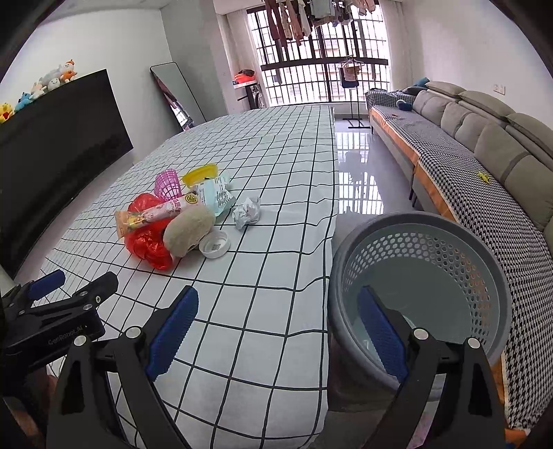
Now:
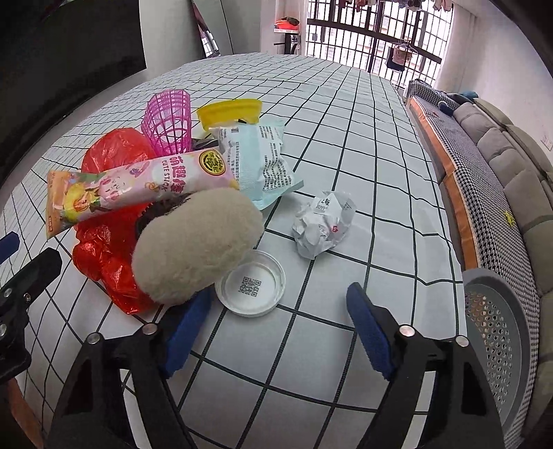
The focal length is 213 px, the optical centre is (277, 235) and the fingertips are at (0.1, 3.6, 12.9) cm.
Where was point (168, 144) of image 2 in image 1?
[170, 196]
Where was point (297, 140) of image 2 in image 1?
[242, 180]
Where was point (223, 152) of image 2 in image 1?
[197, 194]
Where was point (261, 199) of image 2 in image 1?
[218, 212]
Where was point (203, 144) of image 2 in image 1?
[186, 192]
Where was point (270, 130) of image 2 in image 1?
[220, 178]
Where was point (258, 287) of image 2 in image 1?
[219, 246]
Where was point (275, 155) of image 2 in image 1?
[222, 190]
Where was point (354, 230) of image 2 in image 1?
[268, 212]
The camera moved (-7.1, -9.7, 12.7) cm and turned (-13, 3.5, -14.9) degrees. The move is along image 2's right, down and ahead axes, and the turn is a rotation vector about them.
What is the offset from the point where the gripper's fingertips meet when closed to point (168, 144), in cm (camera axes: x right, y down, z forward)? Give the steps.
Match in image 1: (170, 196)
Lens distortion: large, but it mostly cancels out here
Without the rotation = (170, 196) rotated by (13, -3.5, 14.9) degrees = (165, 109)
Shift in y = 109 − 144 = -35 px
Pixels from centre = 109 − 235 = -126 px
Depth = (focal length × move down − pixels from centre × move ahead) ÷ shift = (213 × (-9.7) − (-126) × 12.7) ÷ (-35) = (-2066.1 − (-1600.2)) ÷ (-35) = -465.9 ÷ (-35) = 13.3 cm
Right of the camera ≈ -8.1 cm
Down from the camera ≈ -6.7 cm
Offset = (right, down, depth) − fingertips = (-8.1, -6.7, 13.3) − (0.1, 3.6, 12.9) = (-8.2, -10.3, 0.4) cm
Between the fingers? no
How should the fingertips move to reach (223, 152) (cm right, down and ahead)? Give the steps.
Match in image 1: (197, 194)
Lens distortion: small
Without the rotation = (197, 194) rotated by (13, -3.5, 14.9) degrees = (196, 115)
Shift in y = 115 − 152 = -37 px
Pixels from centre = 115 − 235 = -120 px
Depth = (focal length × move down − pixels from centre × move ahead) ÷ shift = (213 × (-9.7) − (-120) × 12.7) ÷ (-37) = (-2066.1 − (-1524)) ÷ (-37) = -542.1 ÷ (-37) = 14.7 cm
Right of the camera ≈ -4.0 cm
Down from the camera ≈ -6.2 cm
Offset = (right, down, depth) − fingertips = (-4.0, -6.2, 14.7) − (0.1, 3.6, 12.9) = (-4.1, -9.8, 1.8) cm
Between the fingers? no
